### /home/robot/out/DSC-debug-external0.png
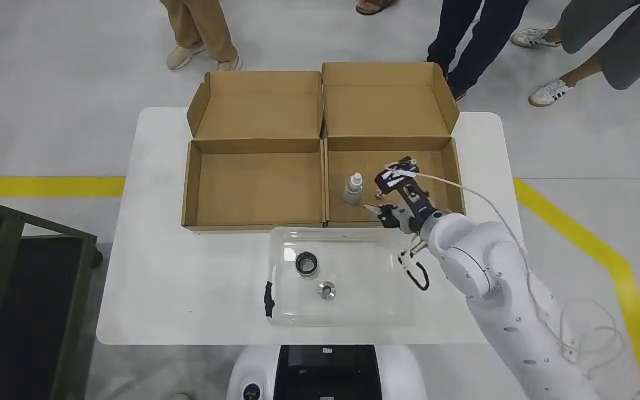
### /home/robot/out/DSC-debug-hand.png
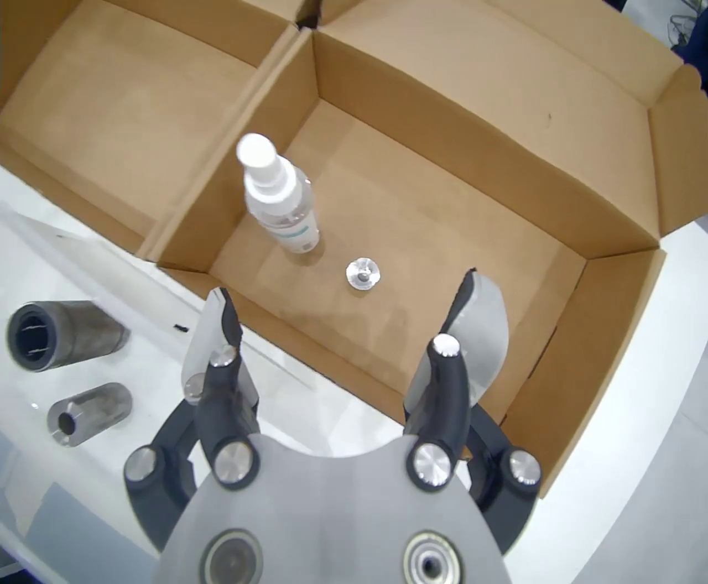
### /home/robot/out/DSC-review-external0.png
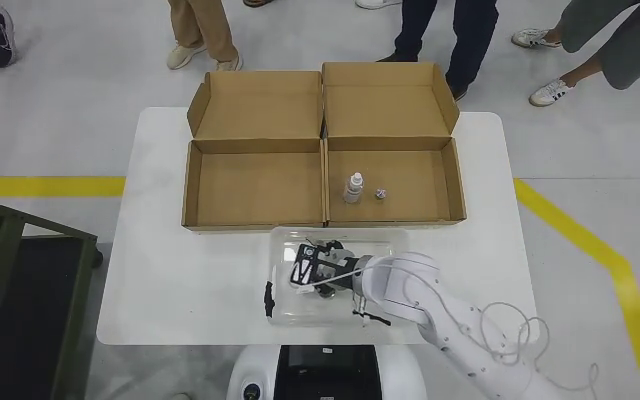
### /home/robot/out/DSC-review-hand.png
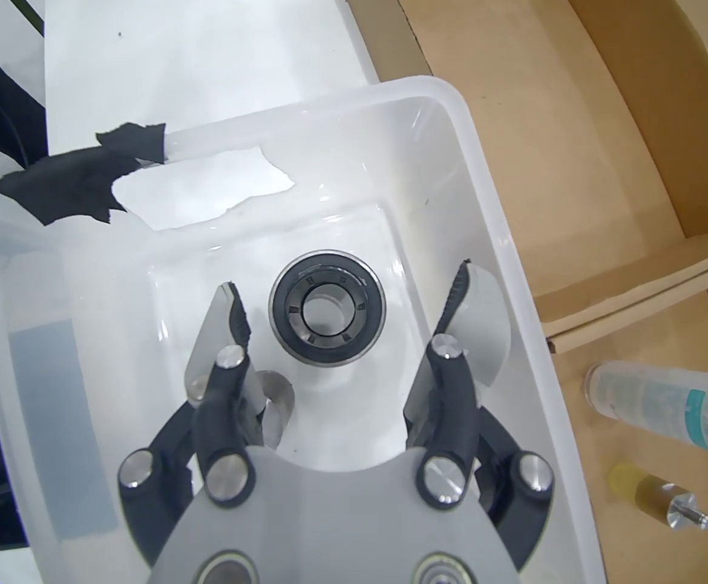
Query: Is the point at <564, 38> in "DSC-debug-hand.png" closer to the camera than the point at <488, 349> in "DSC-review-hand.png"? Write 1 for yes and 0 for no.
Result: 0
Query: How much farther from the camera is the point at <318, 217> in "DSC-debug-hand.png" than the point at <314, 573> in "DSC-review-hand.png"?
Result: 19.8 cm
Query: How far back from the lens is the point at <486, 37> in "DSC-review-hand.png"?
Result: 21.6 cm
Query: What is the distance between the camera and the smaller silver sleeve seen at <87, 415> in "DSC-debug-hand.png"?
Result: 19.3 cm
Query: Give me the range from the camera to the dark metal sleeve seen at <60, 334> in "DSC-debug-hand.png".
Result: 17.4 cm
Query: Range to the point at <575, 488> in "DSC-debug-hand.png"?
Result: 23.2 cm
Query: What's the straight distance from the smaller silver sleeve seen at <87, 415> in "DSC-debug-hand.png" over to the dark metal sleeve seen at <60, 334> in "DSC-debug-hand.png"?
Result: 7.1 cm
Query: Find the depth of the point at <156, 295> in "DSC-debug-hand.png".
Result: 22.9 cm
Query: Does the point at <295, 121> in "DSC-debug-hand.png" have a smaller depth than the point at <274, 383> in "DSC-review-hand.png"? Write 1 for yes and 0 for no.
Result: 0
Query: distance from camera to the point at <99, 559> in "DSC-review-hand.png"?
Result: 17.4 cm
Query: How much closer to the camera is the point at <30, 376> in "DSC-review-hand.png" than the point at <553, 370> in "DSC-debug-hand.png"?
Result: 3.6 cm
